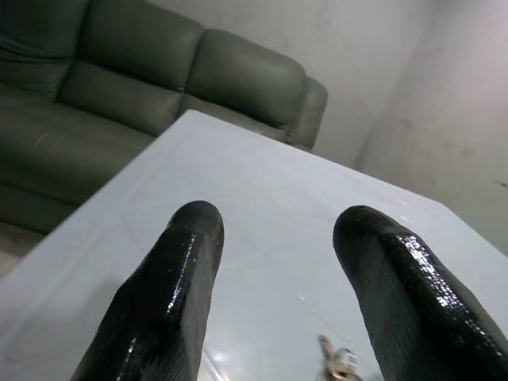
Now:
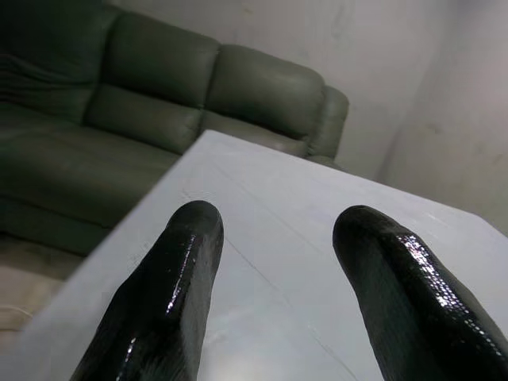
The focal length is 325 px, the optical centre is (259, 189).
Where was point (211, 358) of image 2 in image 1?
hidden
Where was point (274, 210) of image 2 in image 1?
[250, 184]
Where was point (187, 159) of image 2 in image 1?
[165, 132]
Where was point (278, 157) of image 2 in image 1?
[256, 139]
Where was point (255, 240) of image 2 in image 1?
[231, 208]
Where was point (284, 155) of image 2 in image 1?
[263, 137]
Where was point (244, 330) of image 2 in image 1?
hidden
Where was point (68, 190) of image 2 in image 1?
[39, 166]
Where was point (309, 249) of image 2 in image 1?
[283, 219]
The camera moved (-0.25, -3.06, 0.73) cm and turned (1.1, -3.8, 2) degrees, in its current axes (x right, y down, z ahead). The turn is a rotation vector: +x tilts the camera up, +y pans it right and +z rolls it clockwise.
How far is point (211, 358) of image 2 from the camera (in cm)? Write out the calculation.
Match in image 1: hidden, so can't triangulate
Estimated depth ≈ 21.9 cm
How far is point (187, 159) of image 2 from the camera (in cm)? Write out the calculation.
Match in image 1: (165, 132)
Lens distortion: small
With the camera's turn undone = (165, 132) rotated by (-1.1, 3.8, -2) degrees = (186, 142)
Disparity in y = 142 - 159 = -17 px
Pixels from centre = 142 - 189 = -47 px
Depth = (focal length × move down - pixels from centre × move ahead) / disparity = (325 × (-3.06) - (-47) × 0.73) / (-17) = (-994.5 - (-34.31)) / (-17) = -960.19 / (-17) = 56.5 cm
